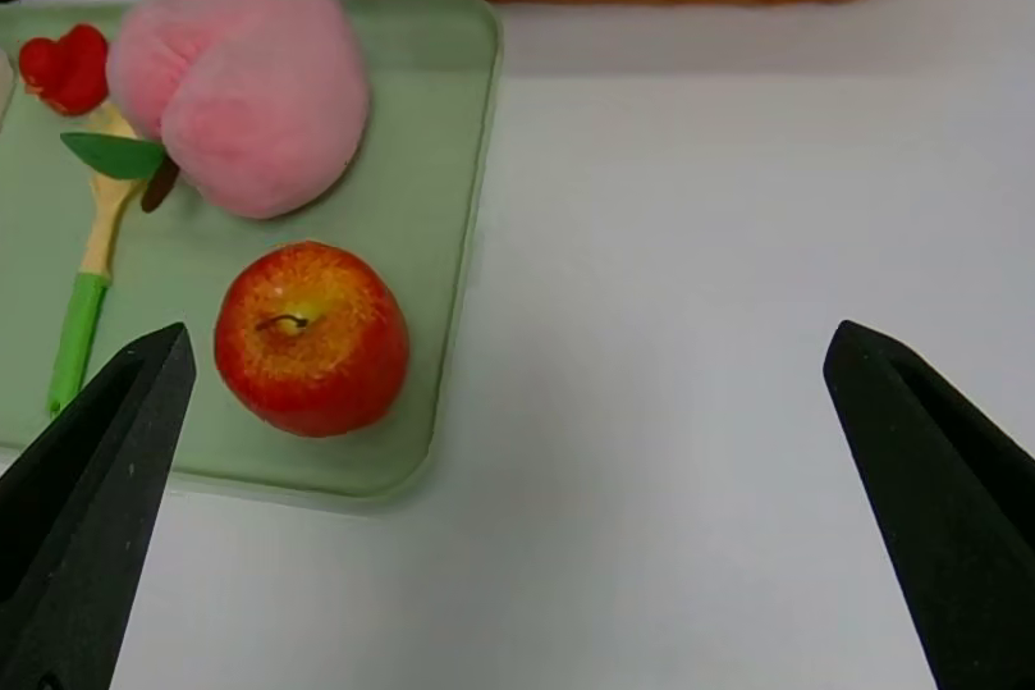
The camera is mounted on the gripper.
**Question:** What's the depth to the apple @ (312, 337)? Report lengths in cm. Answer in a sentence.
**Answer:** The distance between the lens and the apple @ (312, 337) is 31.8 cm.

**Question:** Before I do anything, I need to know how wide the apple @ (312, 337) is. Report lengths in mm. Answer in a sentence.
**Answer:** The width across the apple @ (312, 337) works out to 79 mm.

